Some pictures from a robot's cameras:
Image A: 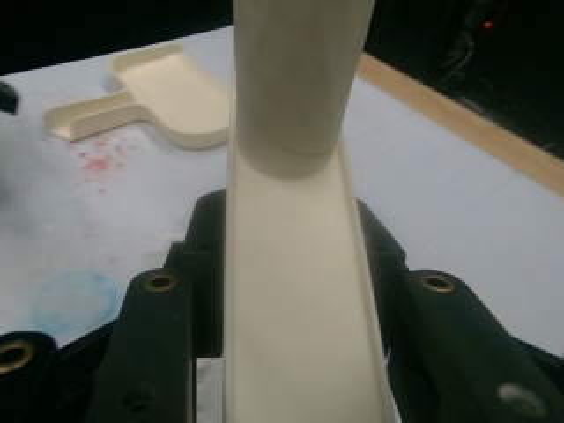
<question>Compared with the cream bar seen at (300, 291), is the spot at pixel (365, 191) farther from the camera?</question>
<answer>Yes.</answer>
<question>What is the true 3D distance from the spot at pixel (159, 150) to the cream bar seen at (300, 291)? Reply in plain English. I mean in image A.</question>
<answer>Going straight from the spot at pixel (159, 150) to the cream bar seen at (300, 291) covers 29.1cm.</answer>
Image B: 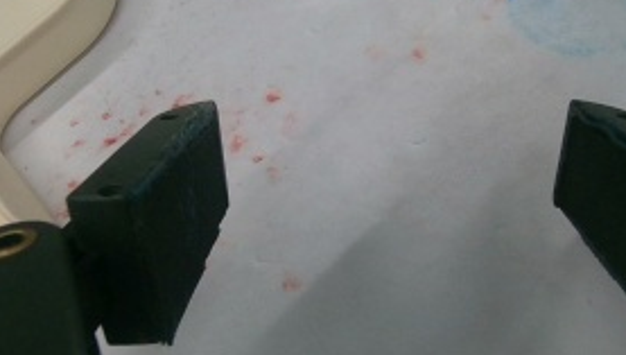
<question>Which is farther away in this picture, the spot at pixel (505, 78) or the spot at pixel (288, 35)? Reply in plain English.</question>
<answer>As for the spot at pixel (505, 78) and the spot at pixel (288, 35), the farther away is the spot at pixel (288, 35).</answer>
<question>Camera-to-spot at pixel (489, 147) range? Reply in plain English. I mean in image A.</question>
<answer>The spot at pixel (489, 147) lies at roughly 44.7cm from the camera.</answer>
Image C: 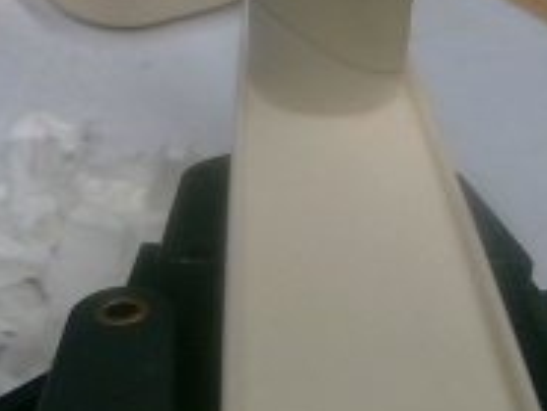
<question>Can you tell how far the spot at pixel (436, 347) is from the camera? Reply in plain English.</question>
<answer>Measured from the camera, the spot at pixel (436, 347) is 7.1cm away.</answer>
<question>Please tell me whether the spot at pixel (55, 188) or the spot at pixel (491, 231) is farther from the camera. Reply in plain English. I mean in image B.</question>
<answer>Comparing the spot at pixel (491, 231) and the spot at pixel (55, 188), the more distant object is the spot at pixel (55, 188).</answer>
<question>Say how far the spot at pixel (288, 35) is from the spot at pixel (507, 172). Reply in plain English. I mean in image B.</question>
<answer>Taking depth into account, the spot at pixel (288, 35) and the spot at pixel (507, 172) are 8.5cm apart.</answer>
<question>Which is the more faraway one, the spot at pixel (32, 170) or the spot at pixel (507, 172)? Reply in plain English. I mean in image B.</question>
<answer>Of the spot at pixel (32, 170) and the spot at pixel (507, 172), the one with the larger depth is the spot at pixel (32, 170).</answer>
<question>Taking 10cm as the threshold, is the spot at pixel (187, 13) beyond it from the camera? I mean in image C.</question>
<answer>Yes.</answer>
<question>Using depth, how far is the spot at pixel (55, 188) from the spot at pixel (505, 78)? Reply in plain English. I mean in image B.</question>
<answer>distance from the spot at pixel (55, 188) to the spot at pixel (505, 78) is roughly 14.0cm</answer>
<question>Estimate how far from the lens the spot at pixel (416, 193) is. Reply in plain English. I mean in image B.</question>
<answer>Looking through the camera, the spot at pixel (416, 193) is about 12.3cm away.</answer>
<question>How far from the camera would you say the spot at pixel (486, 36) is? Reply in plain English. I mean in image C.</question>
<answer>The depth of the spot at pixel (486, 36) is 36.2cm.</answer>
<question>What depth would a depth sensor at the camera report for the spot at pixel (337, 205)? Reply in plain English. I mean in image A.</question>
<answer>The distance from the camera to the spot at pixel (337, 205) is 8.9cm.</answer>
